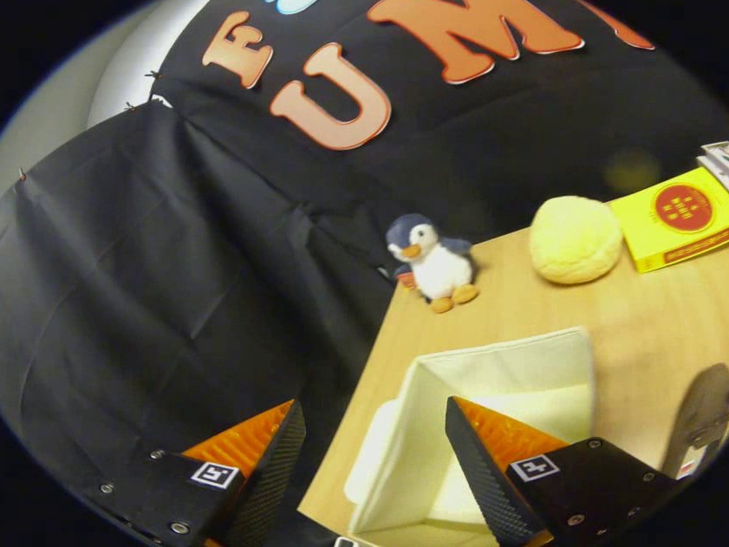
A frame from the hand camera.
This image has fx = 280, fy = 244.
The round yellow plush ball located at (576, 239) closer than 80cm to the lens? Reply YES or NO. YES
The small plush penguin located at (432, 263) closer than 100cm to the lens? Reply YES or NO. YES
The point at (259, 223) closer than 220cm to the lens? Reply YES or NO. YES
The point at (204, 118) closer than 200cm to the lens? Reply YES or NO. YES
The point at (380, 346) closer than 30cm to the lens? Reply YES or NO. NO
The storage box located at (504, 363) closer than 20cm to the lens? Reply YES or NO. NO
